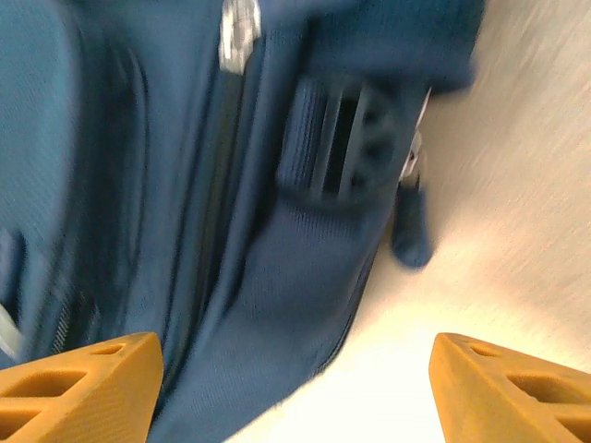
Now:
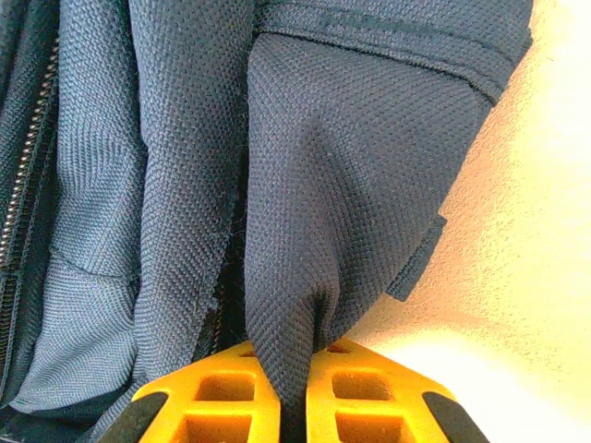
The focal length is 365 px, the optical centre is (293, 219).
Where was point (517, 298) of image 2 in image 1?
out of view
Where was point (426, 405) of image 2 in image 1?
on the gripper
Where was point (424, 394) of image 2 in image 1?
on the gripper
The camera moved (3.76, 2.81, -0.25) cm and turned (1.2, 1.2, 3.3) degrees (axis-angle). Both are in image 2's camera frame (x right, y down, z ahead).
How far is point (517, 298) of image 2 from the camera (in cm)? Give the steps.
Match in image 1: out of view, so can't triangulate
Estimated depth ≈ 9.2 cm
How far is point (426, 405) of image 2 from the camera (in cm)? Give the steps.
Match in image 1: it moves with the camera, so can't triangulate
Estimated depth ≈ 6.0 cm
